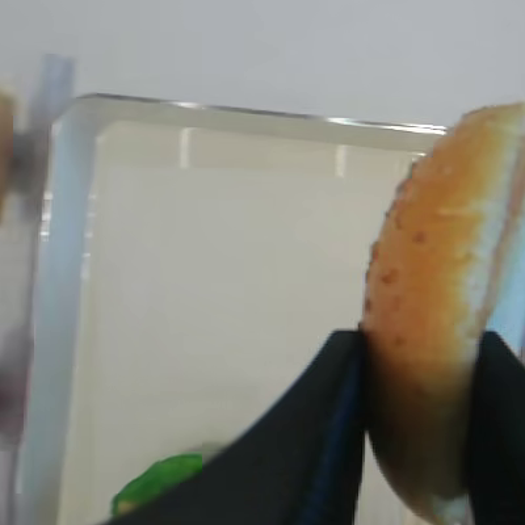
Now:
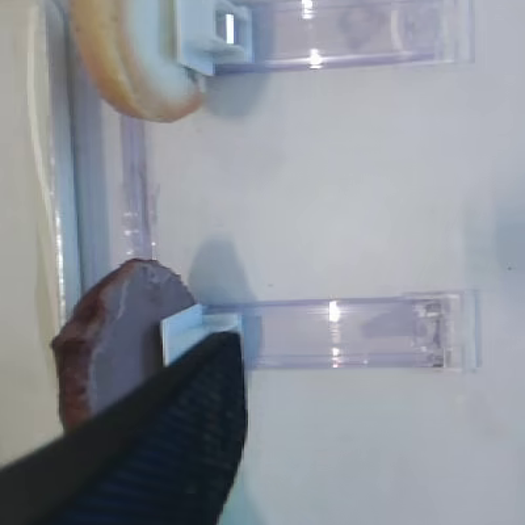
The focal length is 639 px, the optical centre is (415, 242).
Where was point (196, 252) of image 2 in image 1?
out of view
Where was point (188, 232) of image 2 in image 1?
out of view
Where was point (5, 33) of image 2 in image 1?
hidden
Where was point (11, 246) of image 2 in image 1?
hidden
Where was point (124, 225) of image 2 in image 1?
hidden
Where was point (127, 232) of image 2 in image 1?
hidden
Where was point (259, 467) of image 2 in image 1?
out of view
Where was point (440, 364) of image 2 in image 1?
out of view
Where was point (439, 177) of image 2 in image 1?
out of view
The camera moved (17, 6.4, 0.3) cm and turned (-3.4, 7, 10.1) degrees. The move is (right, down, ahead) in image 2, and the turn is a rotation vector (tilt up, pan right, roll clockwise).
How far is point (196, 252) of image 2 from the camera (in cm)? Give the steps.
Same point in image 1: out of view, so can't triangulate
Depth by eye ≈ 32.7 cm
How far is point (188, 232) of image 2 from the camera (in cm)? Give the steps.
Same point in image 1: out of view, so can't triangulate
Depth by eye ≈ 32.6 cm
